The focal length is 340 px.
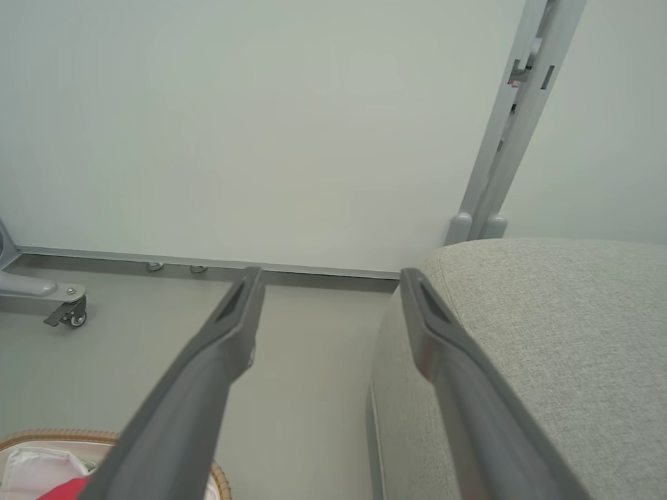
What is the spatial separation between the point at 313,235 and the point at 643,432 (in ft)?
1.810

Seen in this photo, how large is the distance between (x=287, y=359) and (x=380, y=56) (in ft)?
1.739

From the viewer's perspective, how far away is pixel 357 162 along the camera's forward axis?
598mm

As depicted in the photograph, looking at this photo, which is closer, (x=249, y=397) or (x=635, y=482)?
(x=635, y=482)

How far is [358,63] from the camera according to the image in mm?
510

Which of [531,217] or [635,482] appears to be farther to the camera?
[531,217]

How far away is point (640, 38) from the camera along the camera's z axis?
1.592 ft

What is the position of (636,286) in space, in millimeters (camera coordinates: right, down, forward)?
(273, 33, 308)

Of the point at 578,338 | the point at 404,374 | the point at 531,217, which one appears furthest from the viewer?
the point at 531,217

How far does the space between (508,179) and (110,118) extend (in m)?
0.697

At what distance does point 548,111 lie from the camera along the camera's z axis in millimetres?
549

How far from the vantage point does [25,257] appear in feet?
2.587

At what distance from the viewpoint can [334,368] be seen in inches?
24.48

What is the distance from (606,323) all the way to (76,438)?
0.528 m

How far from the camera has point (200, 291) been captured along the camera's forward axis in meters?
0.750

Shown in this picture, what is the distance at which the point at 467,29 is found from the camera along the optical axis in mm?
486

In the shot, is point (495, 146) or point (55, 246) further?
point (55, 246)

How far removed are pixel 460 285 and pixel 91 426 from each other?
574 millimetres

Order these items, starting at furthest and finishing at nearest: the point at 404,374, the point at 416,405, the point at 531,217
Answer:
the point at 531,217, the point at 404,374, the point at 416,405

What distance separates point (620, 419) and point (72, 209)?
845mm

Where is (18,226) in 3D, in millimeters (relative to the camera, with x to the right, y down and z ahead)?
(-662, -50, 670)

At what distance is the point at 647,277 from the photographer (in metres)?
0.319

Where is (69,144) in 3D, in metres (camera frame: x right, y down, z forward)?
(-0.469, -0.187, 0.574)
